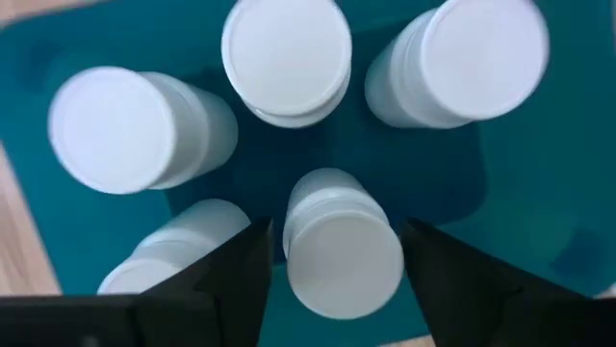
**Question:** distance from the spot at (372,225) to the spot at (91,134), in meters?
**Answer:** 0.085 meters

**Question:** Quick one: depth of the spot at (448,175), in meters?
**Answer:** 0.169 meters

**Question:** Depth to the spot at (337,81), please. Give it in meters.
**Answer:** 0.088 meters

